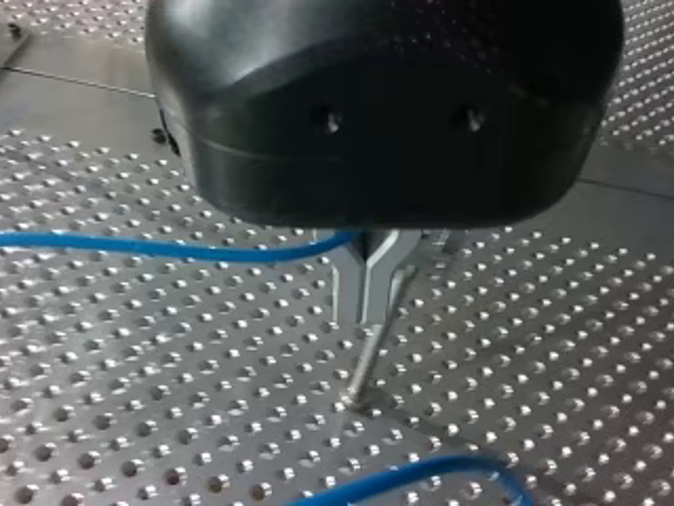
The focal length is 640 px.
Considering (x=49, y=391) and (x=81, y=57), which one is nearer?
(x=49, y=391)

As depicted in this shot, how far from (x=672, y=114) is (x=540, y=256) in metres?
0.248

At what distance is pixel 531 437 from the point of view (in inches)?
13.12

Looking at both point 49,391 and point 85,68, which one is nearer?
point 49,391

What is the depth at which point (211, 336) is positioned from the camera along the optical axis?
34.7 cm

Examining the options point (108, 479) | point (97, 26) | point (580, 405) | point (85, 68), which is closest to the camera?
point (108, 479)

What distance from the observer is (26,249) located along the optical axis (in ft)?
1.194

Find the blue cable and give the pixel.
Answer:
(68, 245)

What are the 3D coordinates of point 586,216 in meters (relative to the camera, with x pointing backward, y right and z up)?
(-0.467, 0.178, 0.026)

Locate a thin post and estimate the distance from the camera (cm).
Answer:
(367, 365), 30.7 cm

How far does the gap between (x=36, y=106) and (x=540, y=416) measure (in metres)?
0.389

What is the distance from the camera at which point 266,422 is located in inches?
12.40

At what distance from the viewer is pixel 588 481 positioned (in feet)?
1.056

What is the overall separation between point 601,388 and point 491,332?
0.216 feet

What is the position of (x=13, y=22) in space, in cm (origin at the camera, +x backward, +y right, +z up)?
(-51.6, -26.1, 18.7)

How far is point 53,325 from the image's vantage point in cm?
33.3

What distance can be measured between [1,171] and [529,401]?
0.349 metres

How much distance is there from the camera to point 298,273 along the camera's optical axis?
0.384m

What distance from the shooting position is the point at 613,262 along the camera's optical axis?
0.437 m
